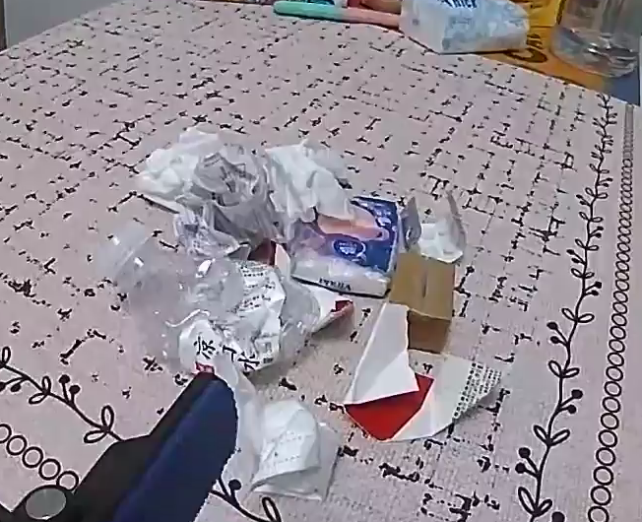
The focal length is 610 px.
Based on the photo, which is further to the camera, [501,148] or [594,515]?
[501,148]

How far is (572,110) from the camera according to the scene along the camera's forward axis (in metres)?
0.577

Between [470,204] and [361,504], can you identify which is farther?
[470,204]

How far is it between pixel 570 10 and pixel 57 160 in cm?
61.6

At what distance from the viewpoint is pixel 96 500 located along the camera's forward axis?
8.0 cm

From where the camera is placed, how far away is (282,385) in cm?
29.3

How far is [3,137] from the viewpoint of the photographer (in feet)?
1.453

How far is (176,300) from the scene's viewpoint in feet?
0.958

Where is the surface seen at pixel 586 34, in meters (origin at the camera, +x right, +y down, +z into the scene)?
(0.326, -0.286, 0.672)

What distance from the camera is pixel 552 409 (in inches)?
11.32

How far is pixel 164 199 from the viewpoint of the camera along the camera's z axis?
383mm

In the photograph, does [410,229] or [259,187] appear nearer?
[259,187]

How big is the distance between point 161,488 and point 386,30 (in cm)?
69.8

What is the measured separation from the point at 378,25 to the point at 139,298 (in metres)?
0.526

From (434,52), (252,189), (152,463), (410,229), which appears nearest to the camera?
(152,463)

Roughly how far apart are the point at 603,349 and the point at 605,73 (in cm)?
50.0

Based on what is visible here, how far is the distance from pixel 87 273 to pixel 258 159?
4.84 inches

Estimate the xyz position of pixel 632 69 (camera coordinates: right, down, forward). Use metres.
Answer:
(0.399, -0.250, 0.685)

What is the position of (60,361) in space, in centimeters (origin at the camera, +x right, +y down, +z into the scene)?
(-13.6, 5.2, 28.9)

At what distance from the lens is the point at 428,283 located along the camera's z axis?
12.46 inches

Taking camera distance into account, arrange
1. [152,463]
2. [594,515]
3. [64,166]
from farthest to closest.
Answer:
[64,166], [594,515], [152,463]

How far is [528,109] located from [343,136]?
0.213 m

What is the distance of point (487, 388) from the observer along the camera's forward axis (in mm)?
296
